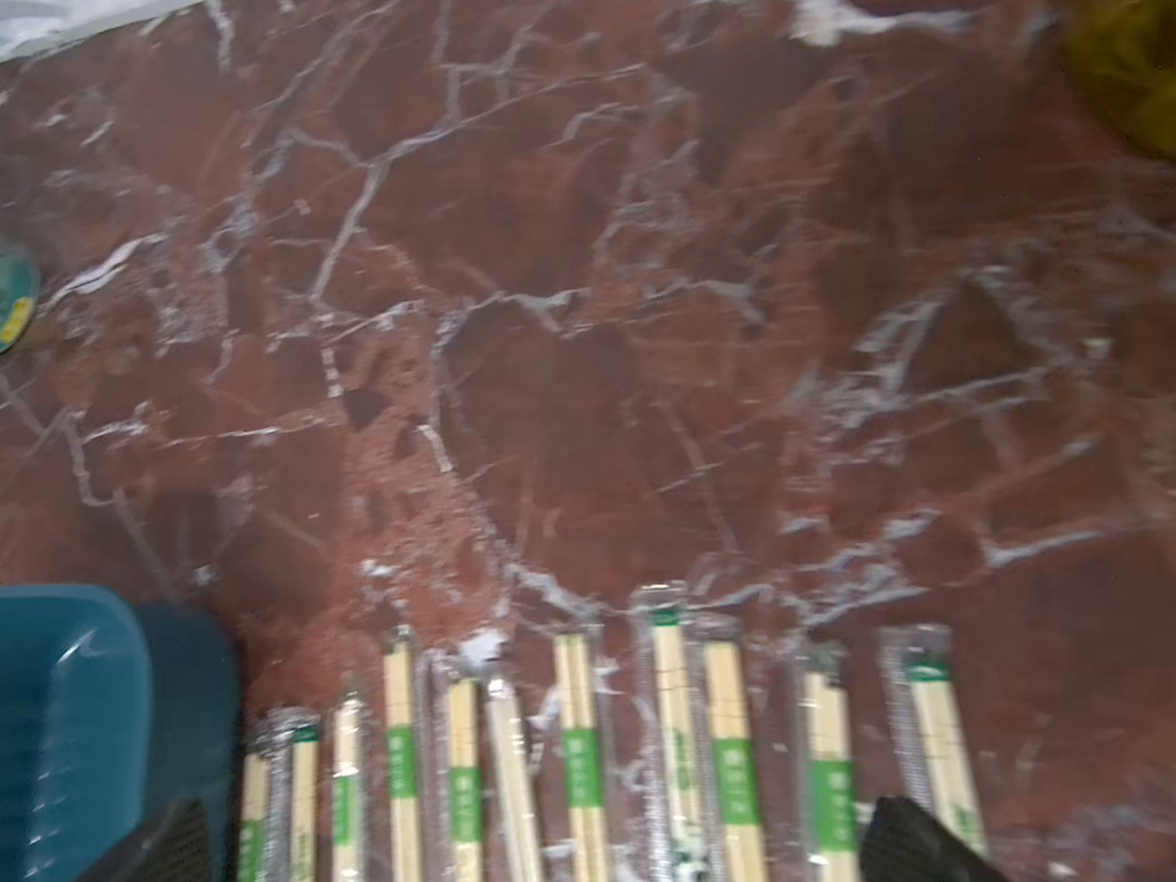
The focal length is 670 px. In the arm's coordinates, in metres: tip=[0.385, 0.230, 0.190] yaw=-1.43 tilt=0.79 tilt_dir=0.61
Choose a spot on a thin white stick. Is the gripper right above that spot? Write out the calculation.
Thin white stick: at (721, 651)
Spot straight below the gripper: (732, 690)
Error right in the picture ~ -0.003 m
Error up in the picture ~ 0.013 m
Picture right, in the arm's axes = (cos(yaw), sin(yaw)) = (cos(-1.43), sin(-1.43)) = (0.140, -0.990)
Picture up, in the arm's axes = (-sin(yaw), cos(yaw)) = (0.990, 0.140)
Move = error right * picture right + error up * picture up = -0.003 * (0.140, -0.990) + 0.013 * (0.990, 0.140) = (0.012, 0.005) m
Goal = tip + move = (0.385, 0.230) + (0.012, 0.005) = (0.397, 0.235) m
Distance to move = sqrt(0.012**2 + 0.005**2) = 0.013 m
Lined up (within 0.02 m)? 0.013 < 0.02, so yes
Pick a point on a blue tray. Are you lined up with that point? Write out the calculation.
Blue tray: at (80, 693)
Spot straight below the gripper: (732, 690)
Error right in the picture ~ -0.361 m
Error up in the picture ~ -0.020 m
Picture right, in the arm's axes = (cos(yaw), sin(yaw)) = (cos(-1.43), sin(-1.43)) = (0.140, -0.990)
Picture up, in the arm's axes = (-sin(yaw), cos(yaw)) = (0.990, 0.140)
Move = error right * picture right + error up * picture up = -0.361 * (0.140, -0.990) + (-0.020) * (0.990, 0.140) = (-0.070, 0.355) m
Goal = tip + move = (0.385, 0.230) + (-0.070, 0.355) = (0.315, 0.585) m
Distance to move = sqrt((-0.070)**2 + 0.355**2) = 0.362 m
Lined up (within 0.02 m)? 0.362 >= 0.02, so no
